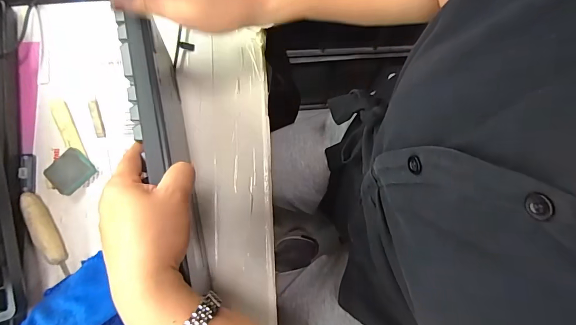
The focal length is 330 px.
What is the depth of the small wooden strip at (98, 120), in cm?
43.6
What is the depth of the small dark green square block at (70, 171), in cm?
41.9
